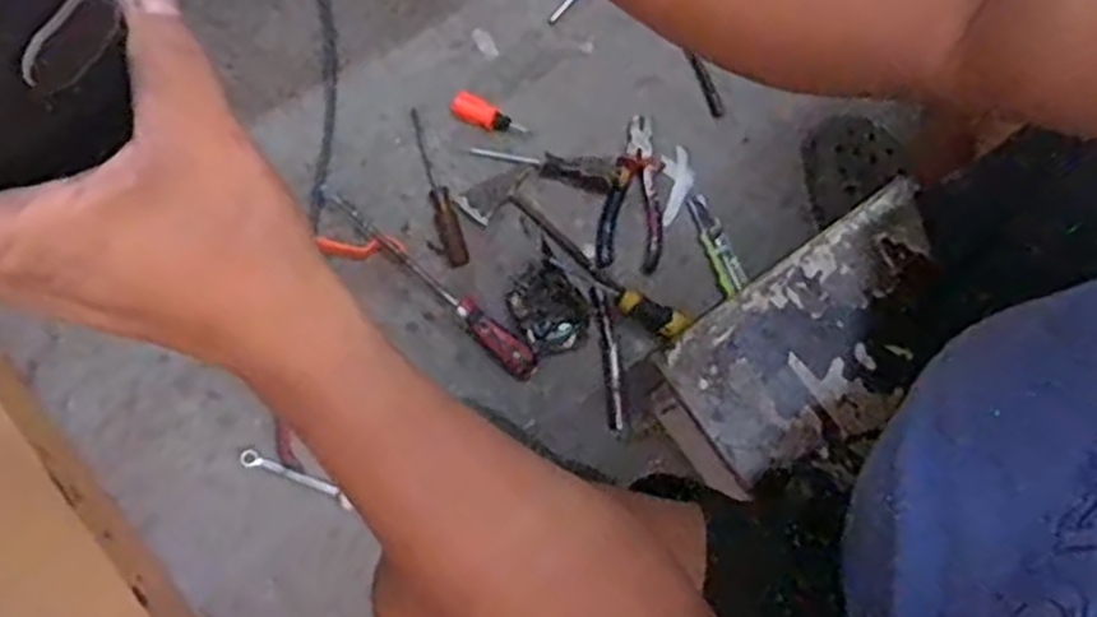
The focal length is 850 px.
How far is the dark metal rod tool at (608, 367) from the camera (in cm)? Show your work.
Edge pixels: (597, 286), (619, 435)
Actual span parallel to the image plane ≈ 16.2 cm
Span in the image = √((619 − 597)² + (435 − 286)²) = 151 px
Distance = focal length × actual span ÷ span in the image = 850 × 16.2 ÷ 151 = 91.2 cm
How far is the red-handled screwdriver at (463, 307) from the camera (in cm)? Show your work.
Edge pixels: (322, 193), (538, 364)
Actual span parallel to the image plane ≈ 29.4 cm
Span in the image = √((538 − 322)² + (364 − 193)²) = 275 px
Distance = focal length × actual span ÷ span in the image = 850 × 29.4 ÷ 275 = 90.9 cm
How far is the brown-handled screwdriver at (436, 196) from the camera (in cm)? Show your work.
Edge pixels: (411, 108), (458, 267)
Actual span parallel to the image plane ≈ 18.6 cm
Span in the image = √((458 − 411)² + (267 − 108)²) = 166 px
Distance = focal length × actual span ÷ span in the image = 850 × 18.6 ÷ 166 = 95.2 cm
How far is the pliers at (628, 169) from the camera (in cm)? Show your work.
Edge pixels: (635, 115), (611, 265)
Actual span parallel to the image plane ≈ 17.0 cm
Span in the image = √((635 − 611)² + (265 − 115)²) = 152 px
Distance = focal length × actual span ÷ span in the image = 850 × 17.0 ÷ 152 = 95.1 cm
